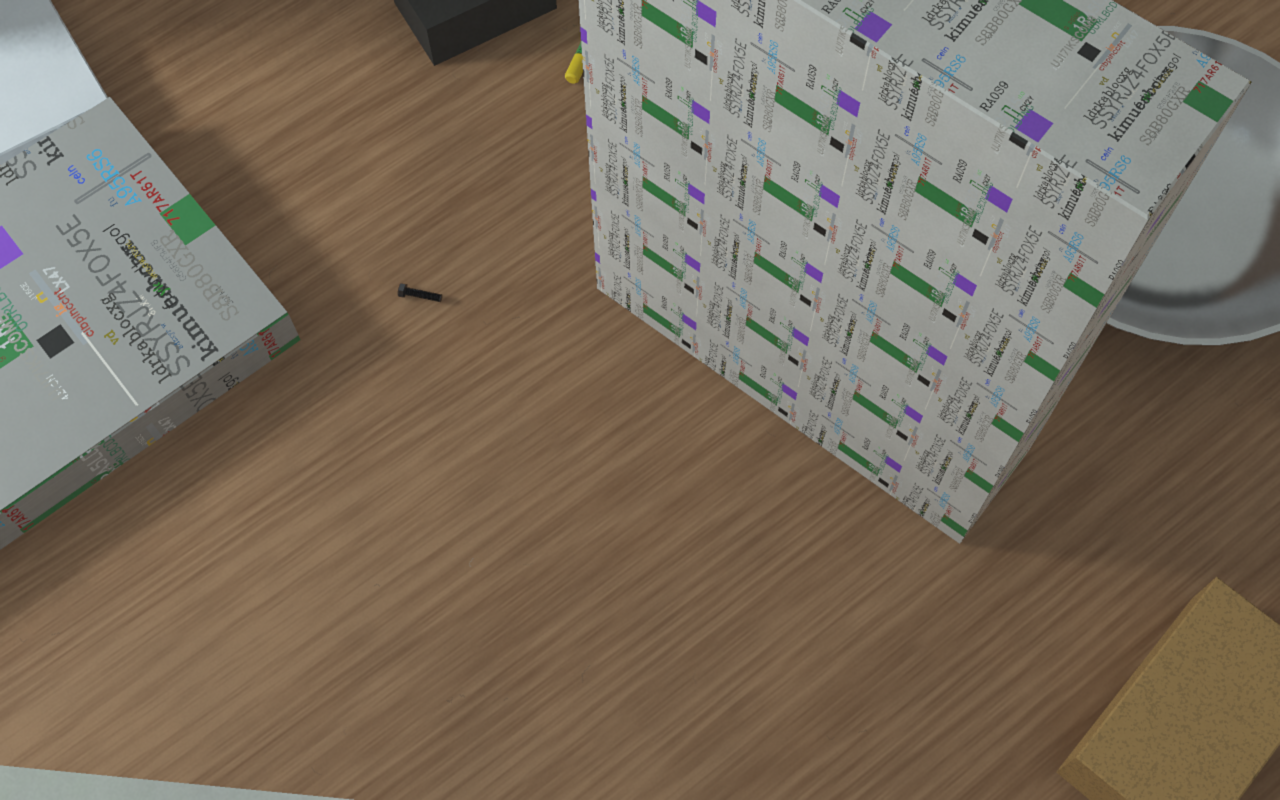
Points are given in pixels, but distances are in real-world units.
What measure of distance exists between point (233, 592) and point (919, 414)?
30.0 cm

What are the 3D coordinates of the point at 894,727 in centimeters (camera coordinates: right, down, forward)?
(10.5, 13.6, 64.9)

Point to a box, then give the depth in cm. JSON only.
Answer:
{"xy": [891, 207], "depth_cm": 50.5}

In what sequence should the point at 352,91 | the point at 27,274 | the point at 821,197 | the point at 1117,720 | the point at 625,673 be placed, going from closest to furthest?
the point at 821,197 < the point at 1117,720 < the point at 625,673 < the point at 27,274 < the point at 352,91

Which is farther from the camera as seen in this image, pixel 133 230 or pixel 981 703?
pixel 133 230

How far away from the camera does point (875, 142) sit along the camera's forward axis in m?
0.482

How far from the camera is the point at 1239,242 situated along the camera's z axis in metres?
0.734

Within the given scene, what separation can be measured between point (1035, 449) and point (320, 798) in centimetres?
45.1

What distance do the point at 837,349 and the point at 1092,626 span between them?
0.172m

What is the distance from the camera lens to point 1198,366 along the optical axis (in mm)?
713

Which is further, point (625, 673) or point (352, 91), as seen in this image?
point (352, 91)

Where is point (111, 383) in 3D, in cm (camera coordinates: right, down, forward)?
(-23.0, -0.7, 68.3)

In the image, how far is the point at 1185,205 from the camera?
2.435 feet

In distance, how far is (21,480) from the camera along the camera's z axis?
2.182ft

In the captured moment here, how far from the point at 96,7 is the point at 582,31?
362 millimetres

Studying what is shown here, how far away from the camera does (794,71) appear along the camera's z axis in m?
0.482

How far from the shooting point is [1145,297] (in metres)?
0.723

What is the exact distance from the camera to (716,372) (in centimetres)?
71.3
